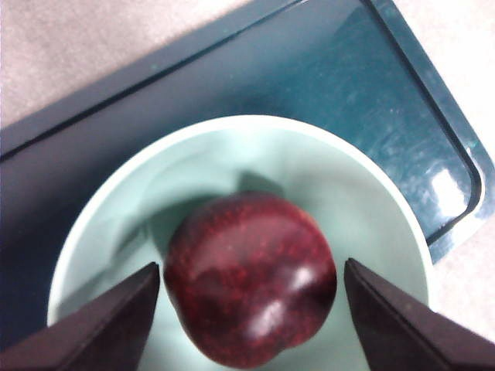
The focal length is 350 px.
As far as I can tell, the glossy dark purple-red round plum near column 251, row 279 is 4.1 in from the camera.
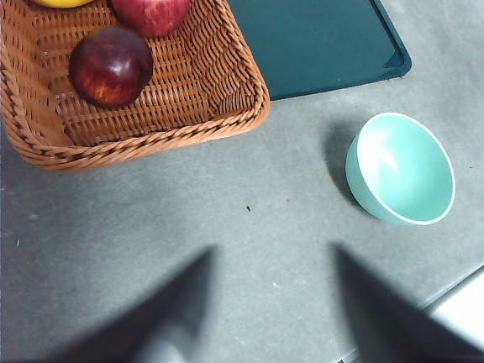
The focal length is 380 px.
As far as I can tell, the plum near column 110, row 65 is 11.5 in from the camera.
